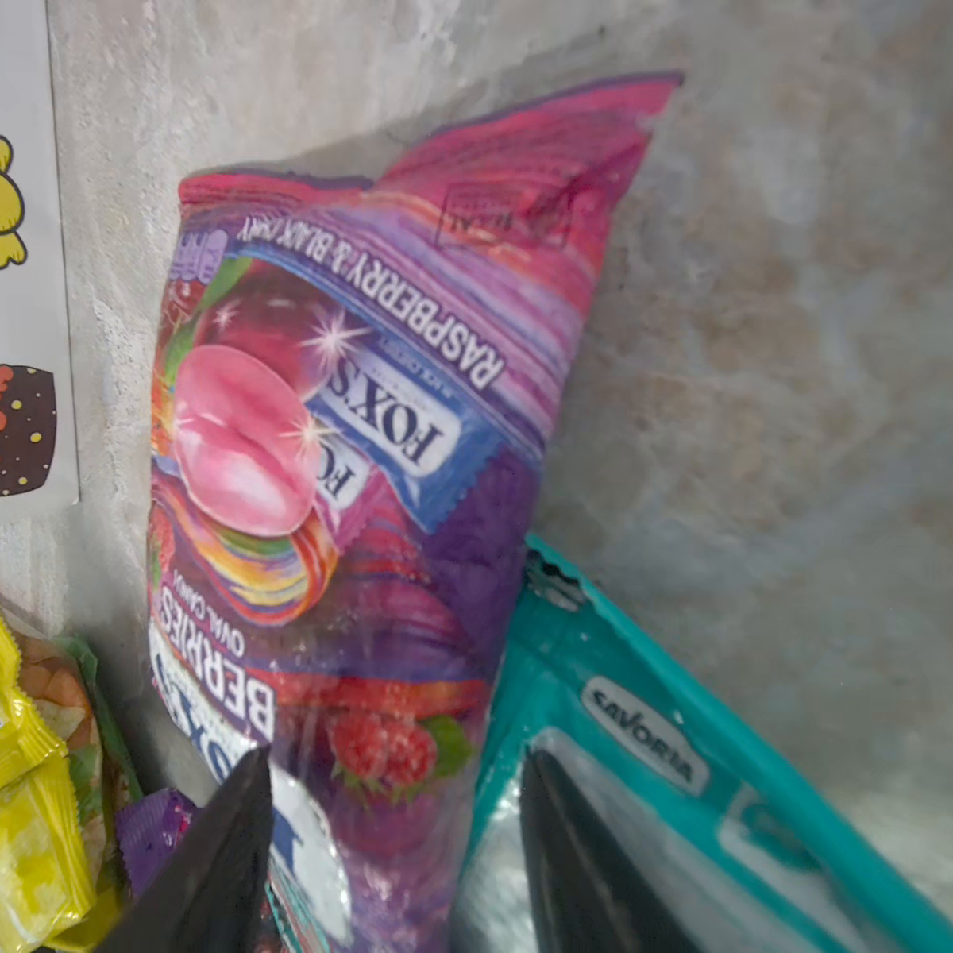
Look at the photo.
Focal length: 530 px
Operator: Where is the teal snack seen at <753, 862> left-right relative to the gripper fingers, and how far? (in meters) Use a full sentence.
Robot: The TCP must translate sideways to align with the teal snack seen at <753, 862>, by 0.051 meters right.
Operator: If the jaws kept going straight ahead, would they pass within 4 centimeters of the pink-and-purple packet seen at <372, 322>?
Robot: nope
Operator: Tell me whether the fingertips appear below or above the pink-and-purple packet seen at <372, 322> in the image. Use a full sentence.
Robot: The fingertips appear below the pink-and-purple packet seen at <372, 322> in the image.
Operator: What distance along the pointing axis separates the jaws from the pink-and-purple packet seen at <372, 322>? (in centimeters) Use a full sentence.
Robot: The fingertips would draw even with the pink-and-purple packet seen at <372, 322> after a forward move of 2.5 centimeters.
